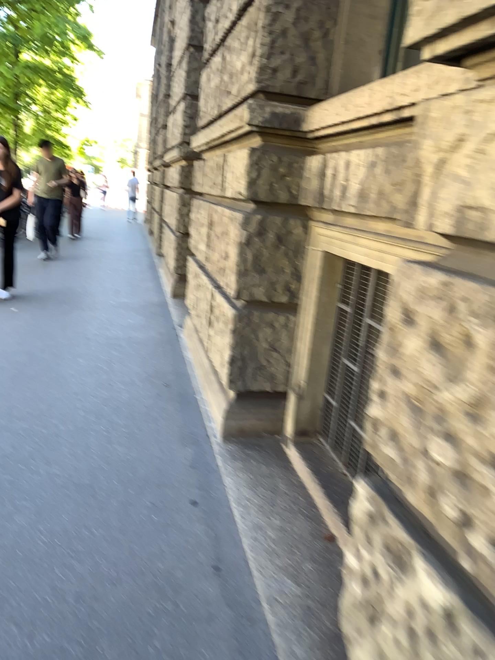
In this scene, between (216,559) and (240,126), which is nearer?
(216,559)

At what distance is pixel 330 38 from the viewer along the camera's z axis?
257cm

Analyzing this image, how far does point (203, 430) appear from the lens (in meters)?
3.20

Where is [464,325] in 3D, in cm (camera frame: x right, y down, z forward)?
(35, -1, 90)

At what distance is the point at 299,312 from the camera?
291 centimetres

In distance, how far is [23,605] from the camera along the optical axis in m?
1.79

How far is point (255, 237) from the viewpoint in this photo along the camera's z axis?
111 inches

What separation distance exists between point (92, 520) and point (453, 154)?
6.50 feet

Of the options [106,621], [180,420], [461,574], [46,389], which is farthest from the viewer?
[46,389]

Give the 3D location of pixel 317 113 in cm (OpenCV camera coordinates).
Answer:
(29, -92, 235)

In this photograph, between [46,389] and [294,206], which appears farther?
[46,389]

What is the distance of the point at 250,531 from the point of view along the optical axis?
2.27 metres

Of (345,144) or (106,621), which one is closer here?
(106,621)

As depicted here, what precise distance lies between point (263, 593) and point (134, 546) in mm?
538

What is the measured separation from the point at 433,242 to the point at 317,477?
142 cm

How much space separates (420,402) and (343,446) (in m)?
1.67

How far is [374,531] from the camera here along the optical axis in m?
1.20

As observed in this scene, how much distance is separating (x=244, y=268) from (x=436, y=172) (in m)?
1.89

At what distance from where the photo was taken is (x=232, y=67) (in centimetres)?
338

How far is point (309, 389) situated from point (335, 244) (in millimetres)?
876

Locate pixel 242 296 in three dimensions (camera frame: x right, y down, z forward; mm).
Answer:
(-33, -168, 2922)

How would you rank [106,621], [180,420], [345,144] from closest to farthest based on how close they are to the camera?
[106,621]
[345,144]
[180,420]

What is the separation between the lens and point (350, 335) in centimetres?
264
